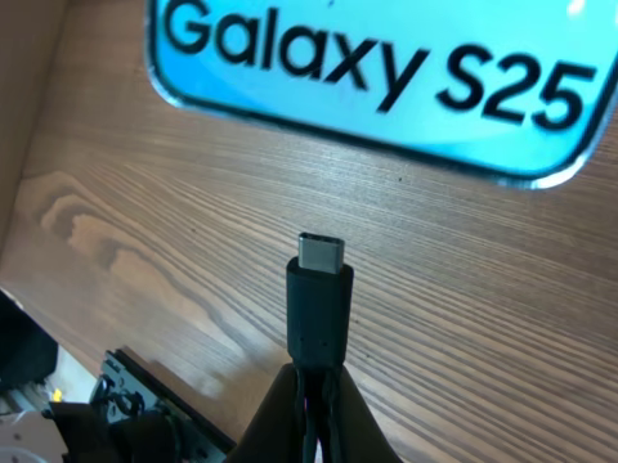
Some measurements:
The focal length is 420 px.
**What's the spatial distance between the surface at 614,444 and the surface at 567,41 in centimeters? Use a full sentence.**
A string stretched from the surface at 614,444 to the surface at 567,41 would measure 28.0 cm.

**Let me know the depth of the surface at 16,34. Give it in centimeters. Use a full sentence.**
From the look of it, the surface at 16,34 is 67.3 cm from the camera.

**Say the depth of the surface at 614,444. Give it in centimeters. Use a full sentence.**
From the lens, the surface at 614,444 is about 26.3 cm away.

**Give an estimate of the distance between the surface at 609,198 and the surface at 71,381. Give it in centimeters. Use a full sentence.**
The real-world distance between the surface at 609,198 and the surface at 71,381 is approximately 241.7 cm.

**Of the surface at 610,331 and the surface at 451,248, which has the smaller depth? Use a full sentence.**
From the camera's viewpoint, the closer of the surface at 610,331 and the surface at 451,248 is the surface at 610,331.

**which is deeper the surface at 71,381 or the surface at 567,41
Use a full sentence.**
In terms of distance to the camera, between the surface at 71,381 and the surface at 567,41 the larger belongs to the surface at 71,381.

